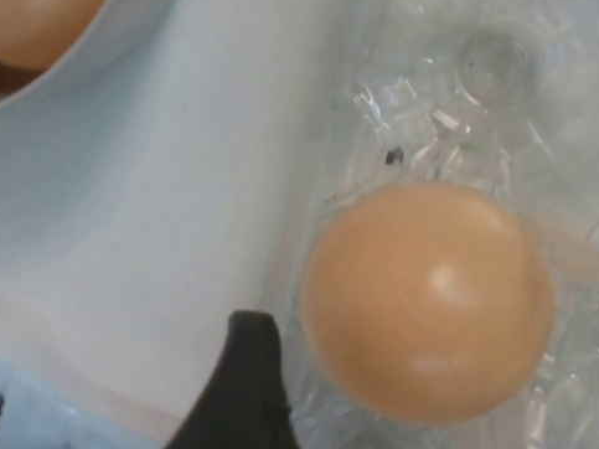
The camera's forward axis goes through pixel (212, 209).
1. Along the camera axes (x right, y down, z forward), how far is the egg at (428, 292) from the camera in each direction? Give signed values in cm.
(3.8, 1.5, 13.4)
